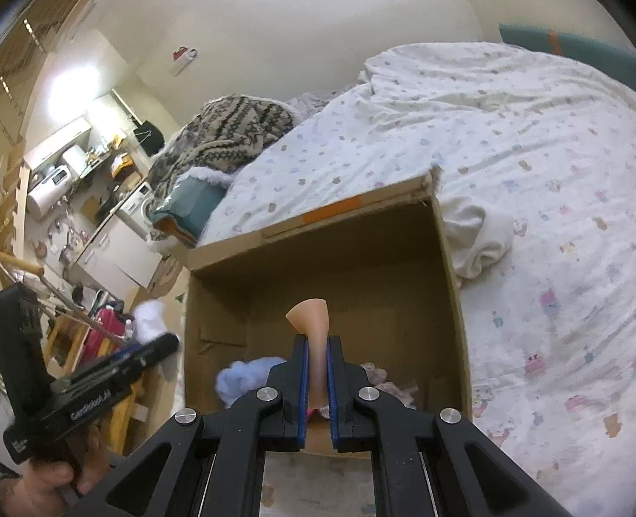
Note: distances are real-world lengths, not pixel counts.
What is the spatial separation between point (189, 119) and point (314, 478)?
1.965 metres

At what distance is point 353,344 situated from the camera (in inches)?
10.66

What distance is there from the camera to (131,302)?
1.829m

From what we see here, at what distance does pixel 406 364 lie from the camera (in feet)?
0.774

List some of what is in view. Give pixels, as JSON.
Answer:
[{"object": "white patterned bedspread", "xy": [553, 174]}]

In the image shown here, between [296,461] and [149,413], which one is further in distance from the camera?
[149,413]

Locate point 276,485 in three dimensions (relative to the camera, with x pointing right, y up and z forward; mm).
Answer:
(-47, -251, 208)

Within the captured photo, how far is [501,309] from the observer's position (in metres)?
0.225

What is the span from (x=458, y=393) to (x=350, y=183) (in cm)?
46.2

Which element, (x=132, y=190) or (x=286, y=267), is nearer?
(x=286, y=267)

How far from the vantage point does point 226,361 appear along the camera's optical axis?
306mm

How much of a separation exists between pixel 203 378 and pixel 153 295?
2389 mm

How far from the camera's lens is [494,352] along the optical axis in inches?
8.03

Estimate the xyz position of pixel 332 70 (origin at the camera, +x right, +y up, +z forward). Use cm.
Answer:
(8.1, 110.9, 124.7)

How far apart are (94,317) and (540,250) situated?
102.00 inches

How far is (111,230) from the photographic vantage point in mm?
2064

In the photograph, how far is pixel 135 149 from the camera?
237.8 centimetres

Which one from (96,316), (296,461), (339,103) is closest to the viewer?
(296,461)
